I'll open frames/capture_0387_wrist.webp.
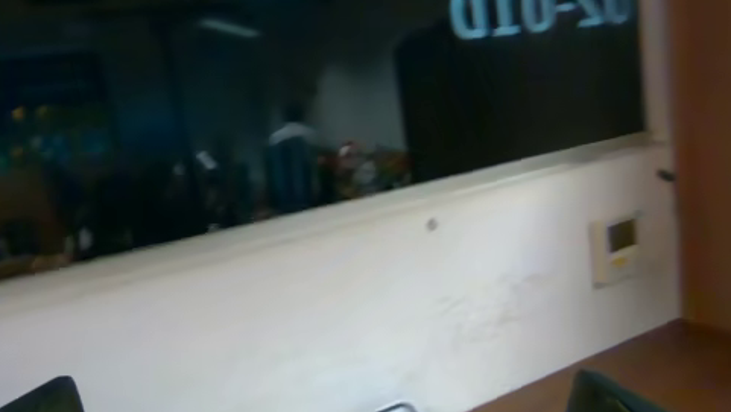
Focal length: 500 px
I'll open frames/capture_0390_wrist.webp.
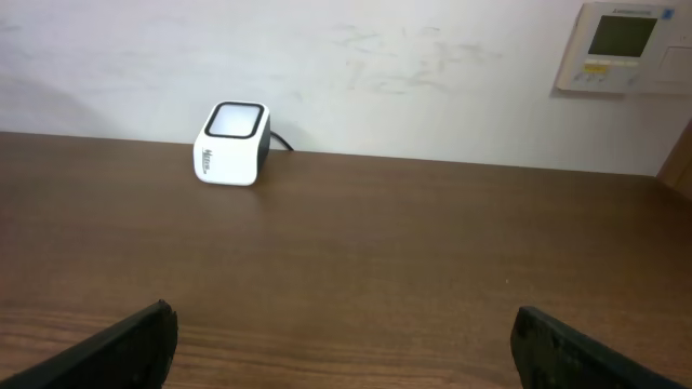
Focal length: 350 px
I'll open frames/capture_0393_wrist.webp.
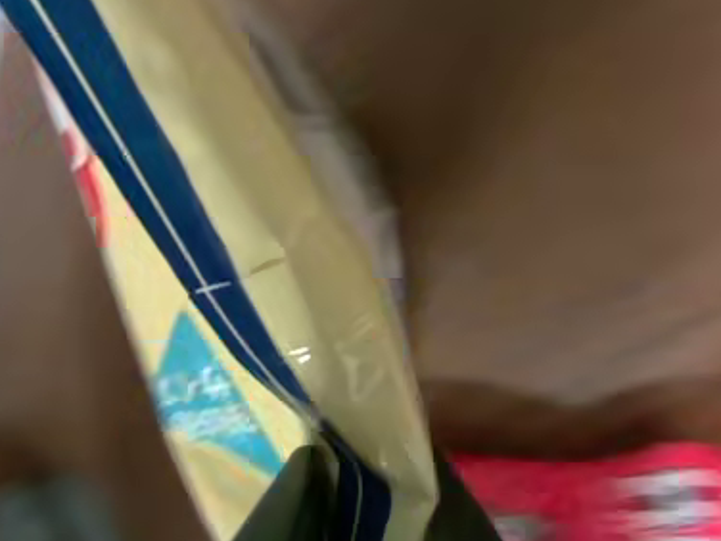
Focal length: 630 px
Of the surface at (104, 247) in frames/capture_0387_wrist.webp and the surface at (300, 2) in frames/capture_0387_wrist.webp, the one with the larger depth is the surface at (300, 2) in frames/capture_0387_wrist.webp.
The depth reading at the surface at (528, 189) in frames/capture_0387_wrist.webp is 87 cm.
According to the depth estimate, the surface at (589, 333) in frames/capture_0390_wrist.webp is 31 cm from the camera.
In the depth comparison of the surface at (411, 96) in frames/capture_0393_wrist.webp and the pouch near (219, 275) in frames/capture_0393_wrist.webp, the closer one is the pouch near (219, 275) in frames/capture_0393_wrist.webp.
